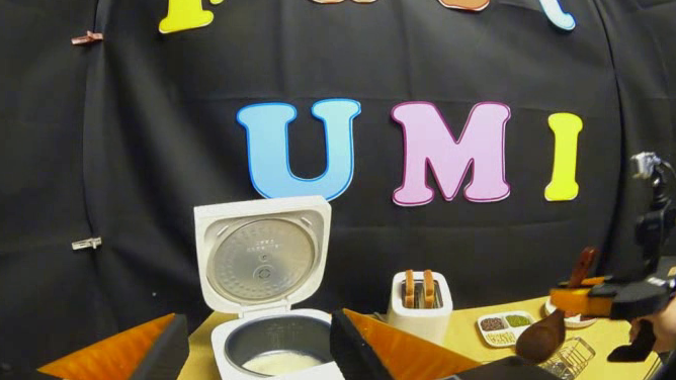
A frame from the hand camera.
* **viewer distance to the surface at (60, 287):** 62.3 centimetres.
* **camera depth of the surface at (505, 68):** 78.5 centimetres.
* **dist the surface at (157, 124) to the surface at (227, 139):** 21.8 centimetres.
